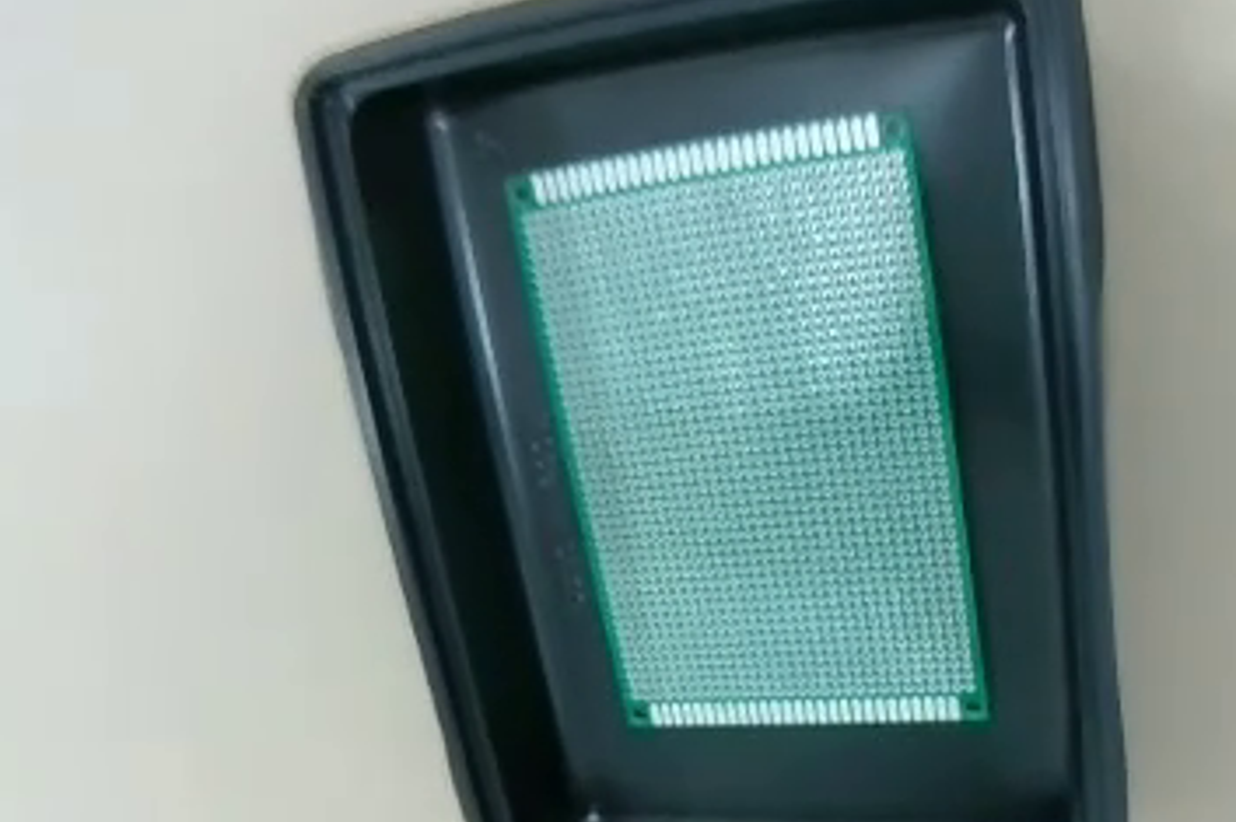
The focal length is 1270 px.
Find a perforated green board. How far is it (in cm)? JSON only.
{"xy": [726, 285], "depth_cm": 23.0}
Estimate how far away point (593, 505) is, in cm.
25.5
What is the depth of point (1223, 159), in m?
0.20
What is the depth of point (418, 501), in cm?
23.5
